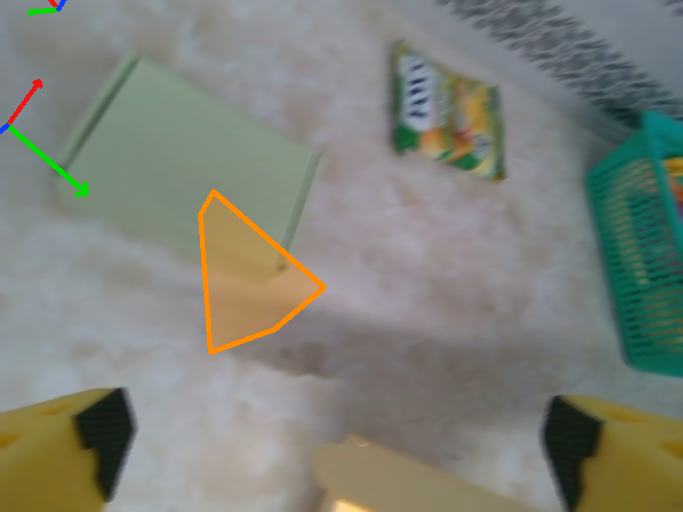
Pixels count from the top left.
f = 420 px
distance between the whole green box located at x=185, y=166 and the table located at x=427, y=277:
241 millimeters
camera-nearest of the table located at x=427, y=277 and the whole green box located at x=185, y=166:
the whole green box
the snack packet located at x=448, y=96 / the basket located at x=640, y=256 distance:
315 millimeters
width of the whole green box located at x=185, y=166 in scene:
151 millimeters
